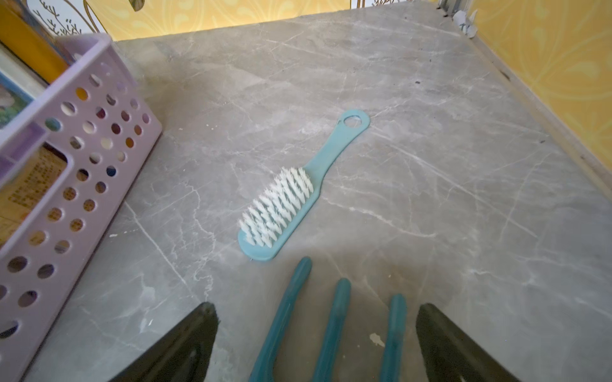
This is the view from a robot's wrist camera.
Seen from the wrist camera, the basket near column 66, row 185 is offset from the fingertips by 159 mm to the left.
According to the wrist camera, the teal brush near column 281, row 208 sits relative to the claw's center line at 6 mm up.
The lateral offset of the teal brush near column 281, row 208 from the gripper fingertips is 23 mm to the left.
